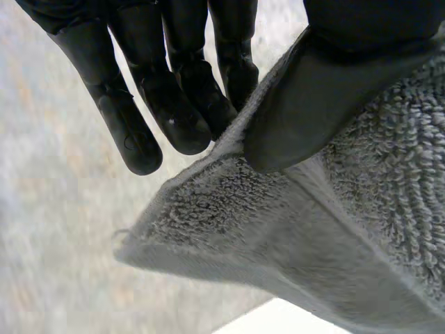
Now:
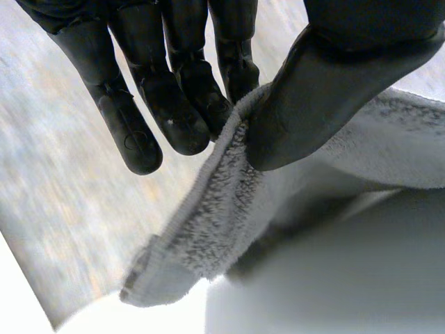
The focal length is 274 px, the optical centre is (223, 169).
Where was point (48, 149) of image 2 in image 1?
[19, 253]
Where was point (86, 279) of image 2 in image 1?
out of view
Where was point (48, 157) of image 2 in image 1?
[18, 261]
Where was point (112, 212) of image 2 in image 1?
[80, 318]
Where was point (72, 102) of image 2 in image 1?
[50, 205]
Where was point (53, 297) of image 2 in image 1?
out of view
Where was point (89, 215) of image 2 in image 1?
[54, 322]
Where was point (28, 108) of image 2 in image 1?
[5, 212]
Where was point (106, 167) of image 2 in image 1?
[78, 270]
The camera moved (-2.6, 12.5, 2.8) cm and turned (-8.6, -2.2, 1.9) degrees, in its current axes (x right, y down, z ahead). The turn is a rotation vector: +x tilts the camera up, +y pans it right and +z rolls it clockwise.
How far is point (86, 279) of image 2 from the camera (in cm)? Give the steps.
Same point in image 1: out of view, so can't triangulate
Depth ≈ 51.2 cm
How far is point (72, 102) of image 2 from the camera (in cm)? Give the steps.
Same point in image 1: (50, 205)
Lens distortion: small
With the camera's turn undone = (50, 205) rotated by (8.6, 2.2, -1.9) degrees = (67, 169)
Shift in y = 169 - 102 = 67 px
Pixels from centre = 169 - 169 = 0 px
Depth = (focal length · move down - pixels from centre · move ahead) / shift = (274 · 12.5 - 0 · 2.8) / 67 = (3425 - 0) / 67 = 3425 / 67 = 51.1 cm
